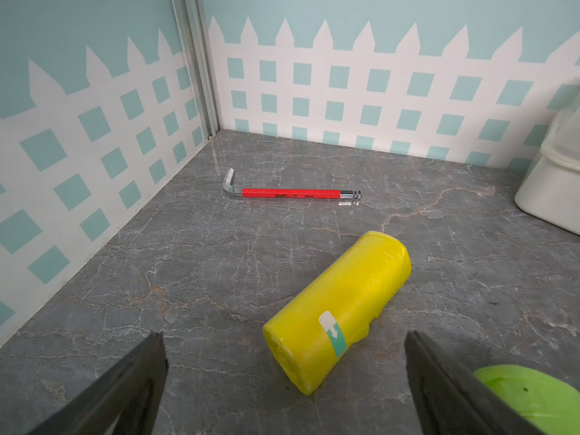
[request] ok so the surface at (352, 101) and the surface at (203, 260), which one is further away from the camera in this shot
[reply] The surface at (352, 101)
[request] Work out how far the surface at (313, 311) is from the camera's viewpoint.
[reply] 16.8 centimetres
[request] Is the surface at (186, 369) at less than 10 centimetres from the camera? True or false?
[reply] False
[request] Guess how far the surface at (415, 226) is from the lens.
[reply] 28.8 centimetres
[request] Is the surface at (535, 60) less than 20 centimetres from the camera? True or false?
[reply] False
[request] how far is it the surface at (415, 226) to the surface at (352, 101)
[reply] 22.7 centimetres
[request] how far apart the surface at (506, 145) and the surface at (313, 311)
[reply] 41.8 centimetres
